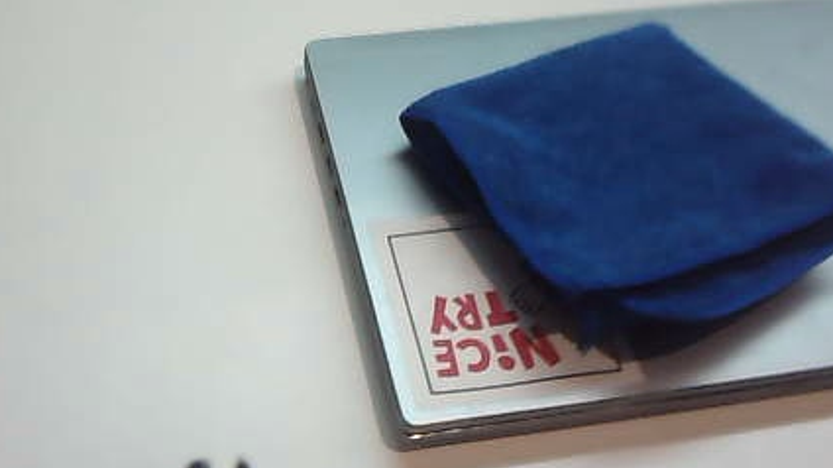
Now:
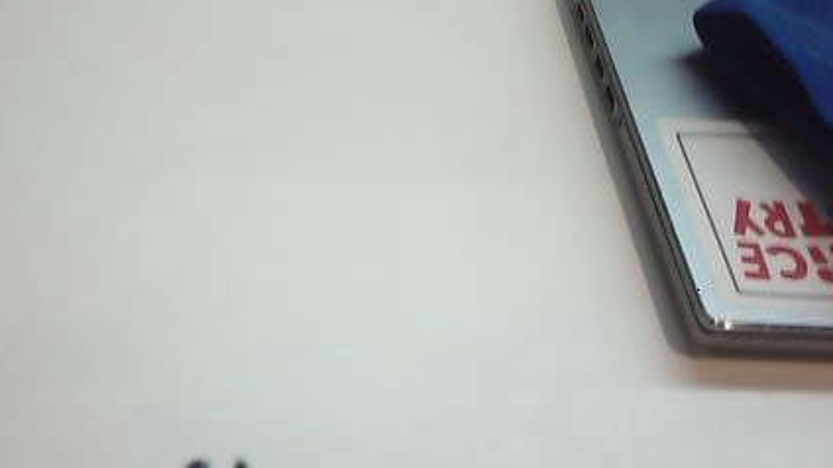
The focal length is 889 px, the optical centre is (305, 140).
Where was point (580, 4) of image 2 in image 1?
[314, 100]
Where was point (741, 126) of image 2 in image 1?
[444, 221]
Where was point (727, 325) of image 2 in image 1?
[421, 427]
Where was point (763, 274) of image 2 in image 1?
[453, 370]
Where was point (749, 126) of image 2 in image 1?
[451, 220]
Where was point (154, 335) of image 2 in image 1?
out of view
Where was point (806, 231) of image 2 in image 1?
[491, 320]
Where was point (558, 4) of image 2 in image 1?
[299, 95]
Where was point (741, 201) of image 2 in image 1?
[439, 298]
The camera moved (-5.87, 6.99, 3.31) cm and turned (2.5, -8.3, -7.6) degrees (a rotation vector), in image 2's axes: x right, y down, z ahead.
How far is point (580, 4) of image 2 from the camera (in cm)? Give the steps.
Match in image 1: (314, 100)
Lens distortion: small
Corrected for the turn = (314, 100) rotated by (-2.5, 8.3, 7.6) degrees = (446, 149)
Disparity in y = 149 − 4 = 145 px
Pixels from centre = 149 − 140 = 9 px
Depth = (focal length × move down − pixels from centre × move ahead) ÷ disparity = (889 × 6.99 − 9 × 3.31) ÷ 145 = (6214.11 − 29.79) ÷ 145 = 6184.32 ÷ 145 = 42.7 cm
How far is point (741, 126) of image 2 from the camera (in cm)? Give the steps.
Match in image 1: (444, 221)
Lens distortion: small
Corrected for the turn = (444, 221) rotated by (-2.5, 8.3, 7.6) degrees = (566, 291)
Disparity in x = 566 − 741 = -175 px
Pixels from centre = 566 − 305 = 261 px
Depth = (focal length × move right − pixels from centre × move ahead) ÷ disparity = (889 × (-5.87) − 261 × 3.31) ÷ (-175) = (-5218.43 − 863.91) ÷ (-175) = -6082.34 ÷ (-175) = 34.8 cm
